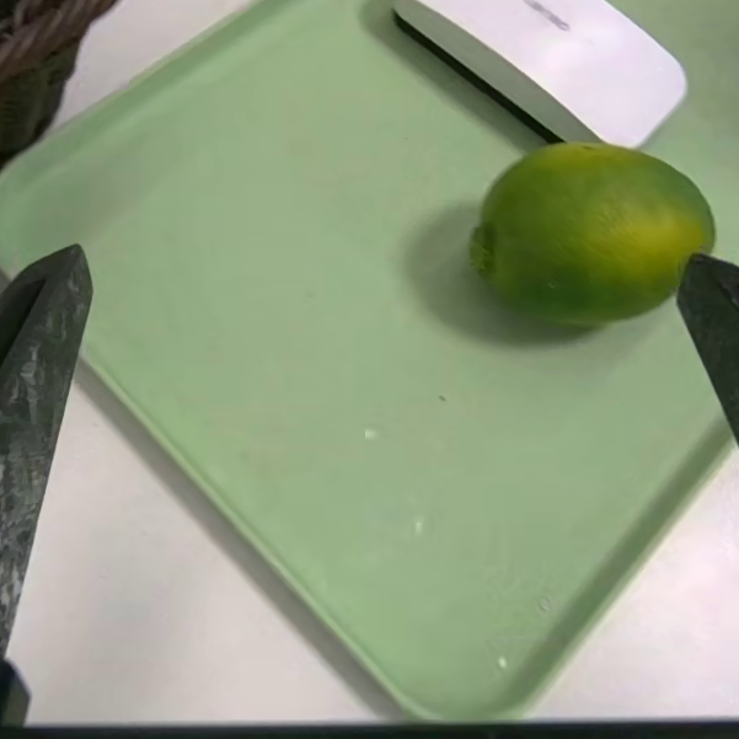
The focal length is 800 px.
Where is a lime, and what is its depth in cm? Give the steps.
Location: (596, 220)
Endpoints: (564, 324), (623, 149)
Size in the image = √((623 - 564)² + (324 - 149)²) = 185 px
True size ≈ 6.3 cm
Depth = focal length × true size / size in the image = 800 × 6.3 / 185 = 27.2 cm
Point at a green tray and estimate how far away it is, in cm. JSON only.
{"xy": [454, 458], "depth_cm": 28.6}
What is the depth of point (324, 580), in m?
0.27
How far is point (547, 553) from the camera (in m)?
0.27
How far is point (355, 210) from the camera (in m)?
0.32
